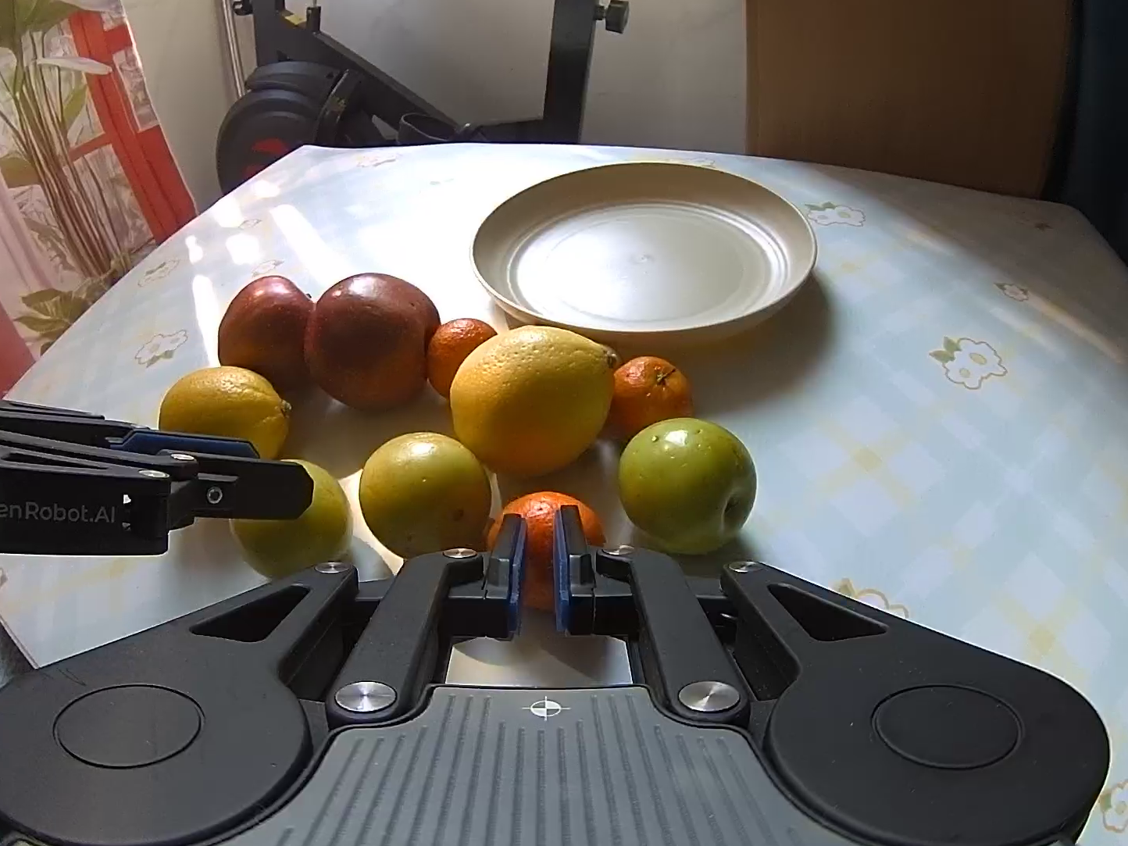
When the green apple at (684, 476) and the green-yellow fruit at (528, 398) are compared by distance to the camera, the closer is the green apple.
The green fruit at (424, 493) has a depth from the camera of 19 centimeters.
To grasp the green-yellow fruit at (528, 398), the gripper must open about 6 centimeters.
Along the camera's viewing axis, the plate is 34 centimeters out.
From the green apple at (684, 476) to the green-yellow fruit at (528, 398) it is 6 centimeters.
